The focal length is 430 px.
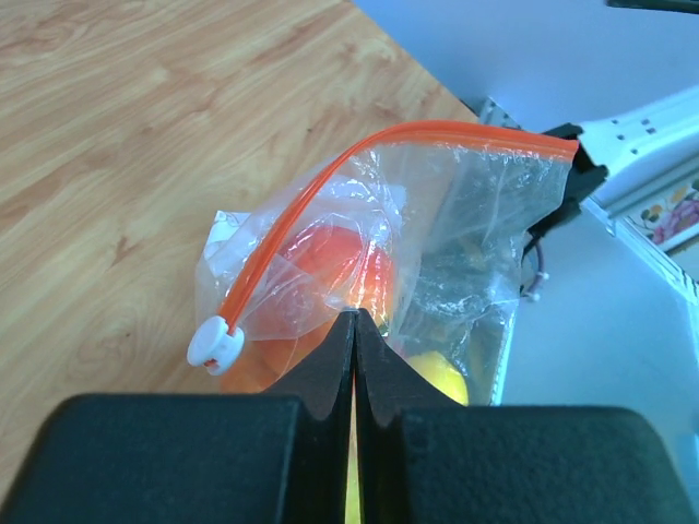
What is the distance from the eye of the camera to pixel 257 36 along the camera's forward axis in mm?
461

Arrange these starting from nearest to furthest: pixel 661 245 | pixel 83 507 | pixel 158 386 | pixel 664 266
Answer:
pixel 83 507 → pixel 158 386 → pixel 664 266 → pixel 661 245

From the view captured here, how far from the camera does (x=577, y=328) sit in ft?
1.736

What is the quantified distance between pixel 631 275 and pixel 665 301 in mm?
89

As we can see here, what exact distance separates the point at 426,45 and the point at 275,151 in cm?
39.4

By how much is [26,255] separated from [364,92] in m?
0.395

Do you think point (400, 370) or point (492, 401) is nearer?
point (400, 370)

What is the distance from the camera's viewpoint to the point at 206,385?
0.280 m

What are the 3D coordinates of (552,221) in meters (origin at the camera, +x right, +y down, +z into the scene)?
(0.180, -0.041, 0.392)

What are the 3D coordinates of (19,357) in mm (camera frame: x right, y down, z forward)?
(-189, 52, 235)

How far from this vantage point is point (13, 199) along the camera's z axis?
0.268 metres

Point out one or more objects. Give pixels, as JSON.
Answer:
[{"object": "white slider", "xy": [214, 344]}, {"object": "orange-red zip strip", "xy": [293, 214]}]

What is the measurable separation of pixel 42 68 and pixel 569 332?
0.582m

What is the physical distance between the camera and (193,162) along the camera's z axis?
0.350 meters

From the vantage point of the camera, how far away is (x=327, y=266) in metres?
0.174

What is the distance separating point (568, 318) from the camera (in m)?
0.529

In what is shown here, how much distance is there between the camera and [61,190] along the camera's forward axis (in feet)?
0.938

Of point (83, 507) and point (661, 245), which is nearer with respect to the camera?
point (83, 507)
